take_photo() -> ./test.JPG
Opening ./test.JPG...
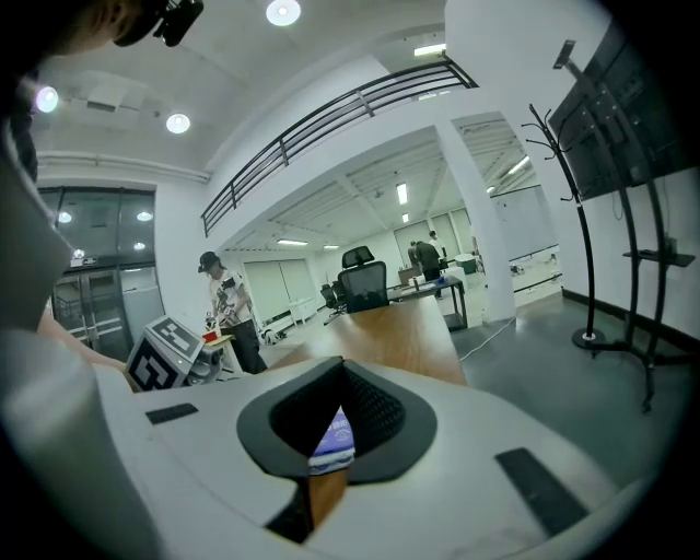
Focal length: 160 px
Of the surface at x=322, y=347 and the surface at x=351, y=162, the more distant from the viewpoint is the surface at x=351, y=162.
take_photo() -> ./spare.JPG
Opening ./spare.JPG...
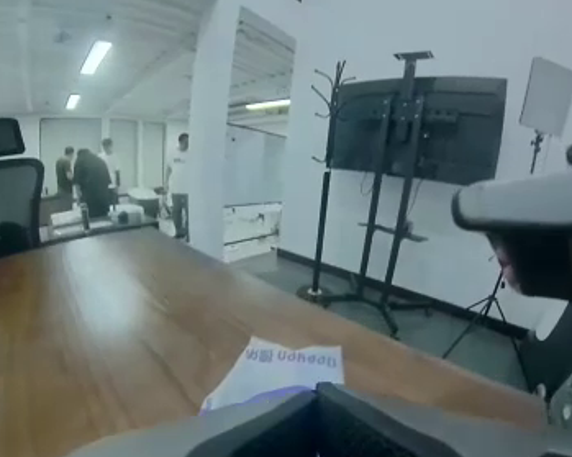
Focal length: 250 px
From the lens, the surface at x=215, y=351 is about 0.25 metres away.
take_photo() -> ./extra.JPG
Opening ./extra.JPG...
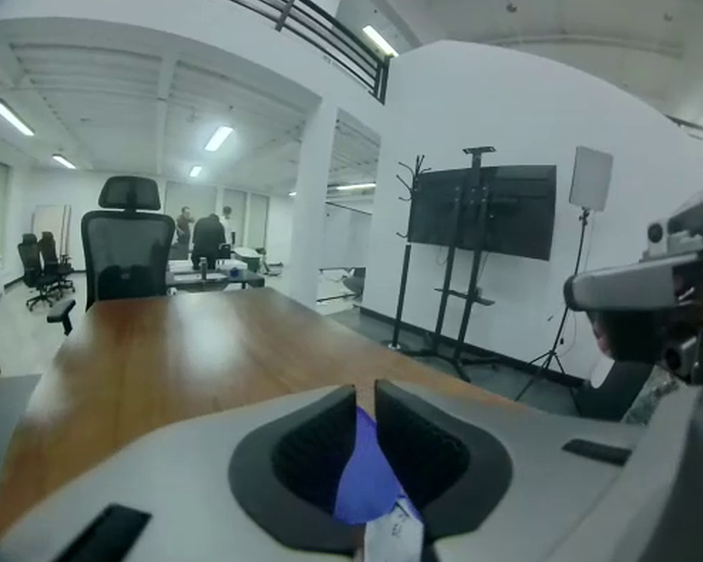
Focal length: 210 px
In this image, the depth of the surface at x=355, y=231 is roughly 3.04 metres.
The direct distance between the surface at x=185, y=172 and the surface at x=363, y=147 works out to 3.92 metres.
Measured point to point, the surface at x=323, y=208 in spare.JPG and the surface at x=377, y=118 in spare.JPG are 0.74 metres apart.
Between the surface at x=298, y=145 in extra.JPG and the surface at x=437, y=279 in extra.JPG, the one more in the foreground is the surface at x=437, y=279 in extra.JPG.
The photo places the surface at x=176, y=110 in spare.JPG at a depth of 5.03 metres.
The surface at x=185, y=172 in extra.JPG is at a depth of 3.86 metres.
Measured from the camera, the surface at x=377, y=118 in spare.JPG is 1.63 metres away.
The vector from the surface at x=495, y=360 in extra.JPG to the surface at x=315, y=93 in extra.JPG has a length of 2.91 metres.
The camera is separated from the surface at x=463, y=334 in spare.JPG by 1.16 metres.
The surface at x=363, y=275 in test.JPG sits 1.63 metres from the camera.
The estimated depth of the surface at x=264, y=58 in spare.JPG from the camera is 3.21 metres.
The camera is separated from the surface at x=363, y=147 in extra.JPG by 3.18 metres.
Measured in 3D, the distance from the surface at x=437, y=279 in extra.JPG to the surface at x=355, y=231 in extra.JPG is 1.49 metres.
